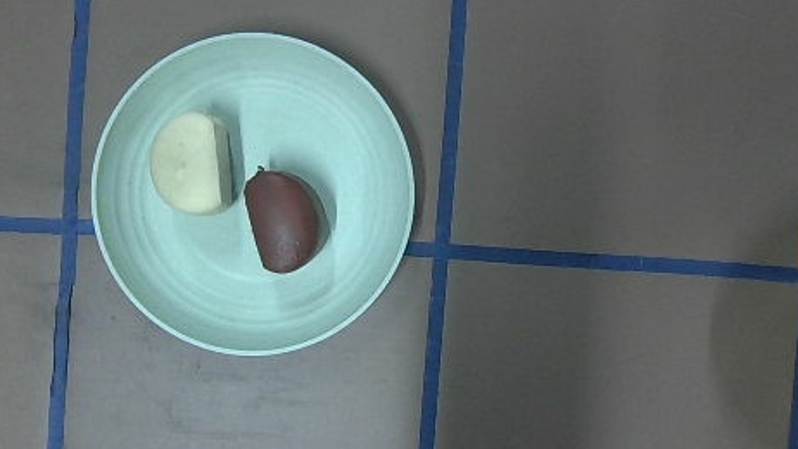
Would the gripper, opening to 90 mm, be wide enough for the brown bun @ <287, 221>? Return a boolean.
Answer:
true
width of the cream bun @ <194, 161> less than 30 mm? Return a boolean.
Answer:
false
